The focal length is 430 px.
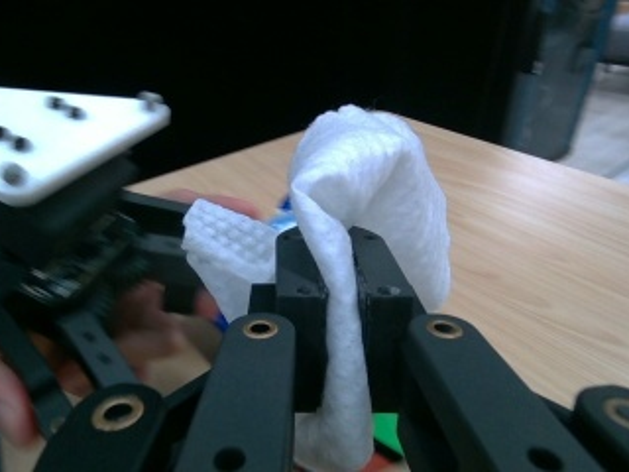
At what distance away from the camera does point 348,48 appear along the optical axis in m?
1.43

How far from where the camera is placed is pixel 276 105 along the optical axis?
1315mm

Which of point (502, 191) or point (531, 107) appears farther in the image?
point (531, 107)

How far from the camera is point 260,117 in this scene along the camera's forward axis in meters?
1.29

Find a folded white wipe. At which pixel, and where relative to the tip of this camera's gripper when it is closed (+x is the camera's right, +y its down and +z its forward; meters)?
(374, 185), offset (0.011, -0.018, -0.014)

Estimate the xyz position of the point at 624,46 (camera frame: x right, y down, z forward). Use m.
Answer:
(1.865, -1.147, 2.669)

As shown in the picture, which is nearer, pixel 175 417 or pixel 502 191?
pixel 175 417

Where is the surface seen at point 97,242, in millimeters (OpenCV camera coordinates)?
(-84, 3, 160)

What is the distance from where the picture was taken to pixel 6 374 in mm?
135

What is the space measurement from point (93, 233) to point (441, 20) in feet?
4.73

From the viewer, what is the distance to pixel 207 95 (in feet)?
3.77

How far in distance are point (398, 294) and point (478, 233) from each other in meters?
0.36

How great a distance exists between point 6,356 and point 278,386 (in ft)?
0.39

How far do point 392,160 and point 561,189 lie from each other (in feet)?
1.48

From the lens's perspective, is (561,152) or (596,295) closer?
(596,295)

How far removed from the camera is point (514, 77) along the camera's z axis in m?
1.38

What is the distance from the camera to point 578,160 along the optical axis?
6.719 ft

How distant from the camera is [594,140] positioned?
224.9 cm
